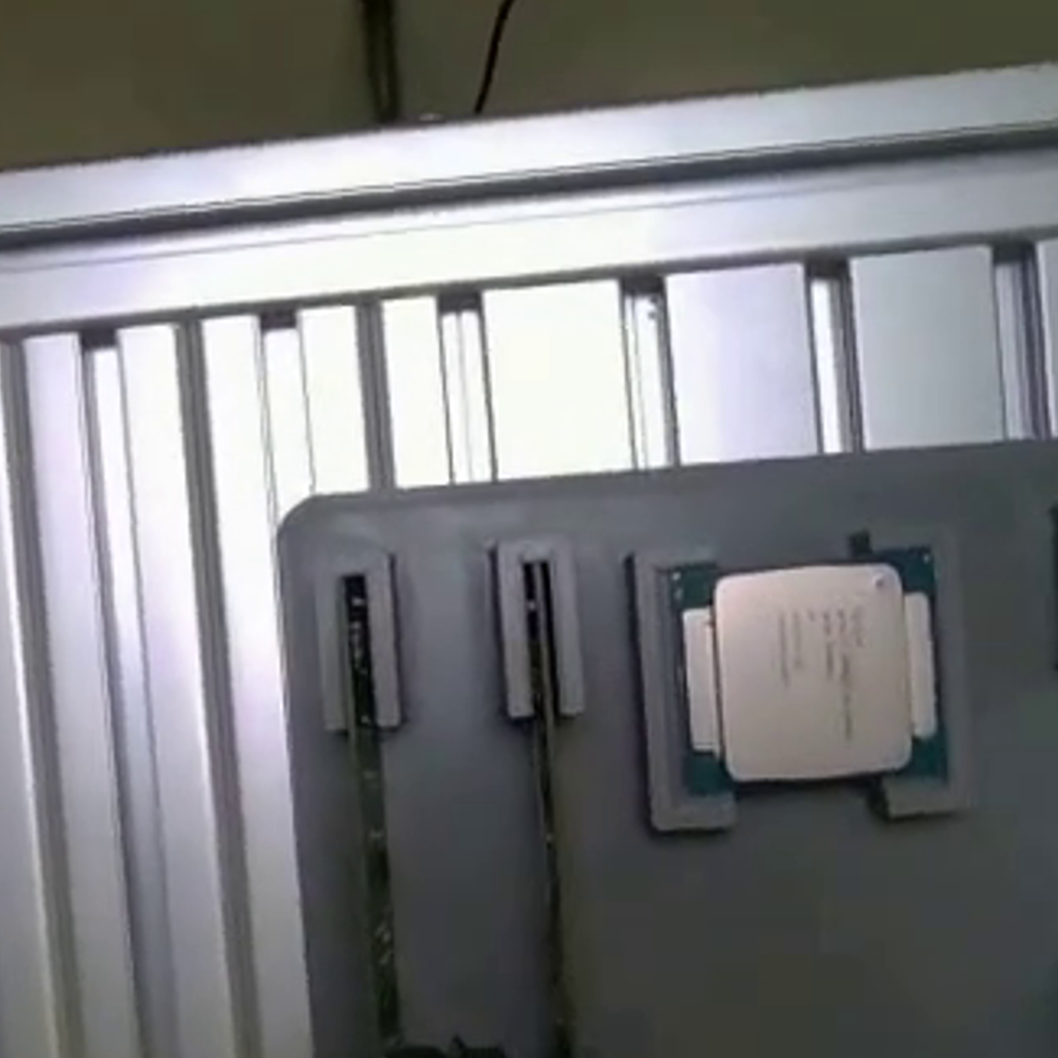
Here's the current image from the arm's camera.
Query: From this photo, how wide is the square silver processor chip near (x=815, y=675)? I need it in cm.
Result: 3.8 cm
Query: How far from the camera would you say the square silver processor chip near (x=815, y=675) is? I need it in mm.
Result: 254 mm
